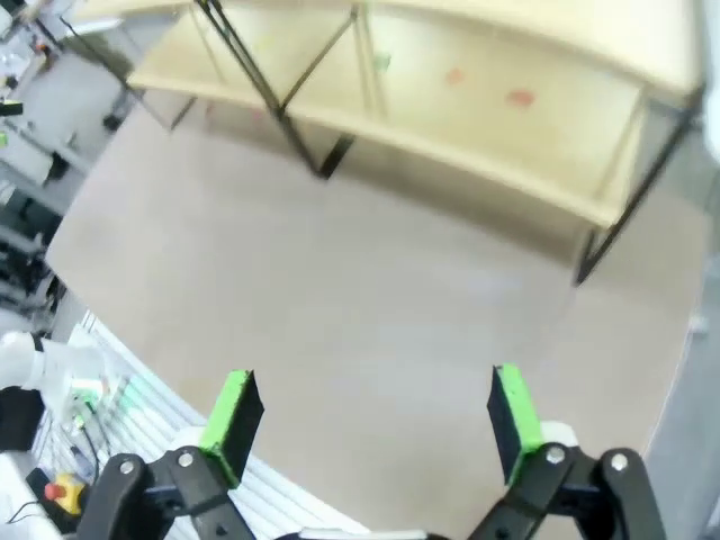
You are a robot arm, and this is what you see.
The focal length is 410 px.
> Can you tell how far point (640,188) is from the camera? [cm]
25.3 centimeters
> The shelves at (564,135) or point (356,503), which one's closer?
the shelves at (564,135)
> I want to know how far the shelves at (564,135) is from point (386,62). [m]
0.228 meters
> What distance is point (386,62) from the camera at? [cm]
44.6 centimeters
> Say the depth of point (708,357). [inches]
35.6 inches
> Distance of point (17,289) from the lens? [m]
1.713 meters
